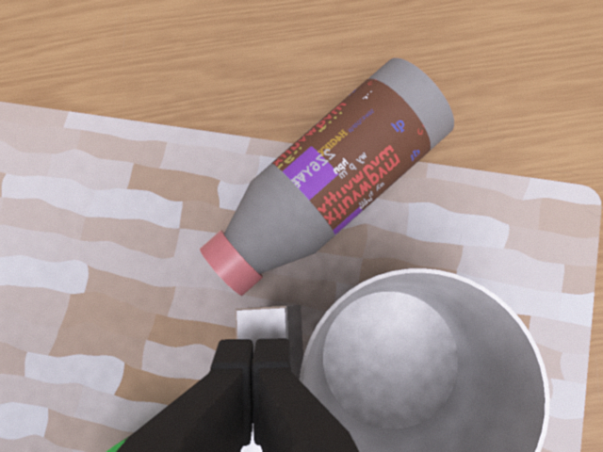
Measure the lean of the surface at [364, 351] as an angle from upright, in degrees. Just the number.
90

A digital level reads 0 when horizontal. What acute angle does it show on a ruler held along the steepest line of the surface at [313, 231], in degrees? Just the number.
47

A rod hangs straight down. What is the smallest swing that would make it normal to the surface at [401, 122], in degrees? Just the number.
20

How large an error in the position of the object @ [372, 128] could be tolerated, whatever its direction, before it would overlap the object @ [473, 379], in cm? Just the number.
2.7

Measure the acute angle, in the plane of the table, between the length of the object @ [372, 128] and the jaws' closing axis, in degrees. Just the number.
41

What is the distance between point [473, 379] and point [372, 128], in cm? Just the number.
11.8

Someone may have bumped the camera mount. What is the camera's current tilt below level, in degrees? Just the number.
81

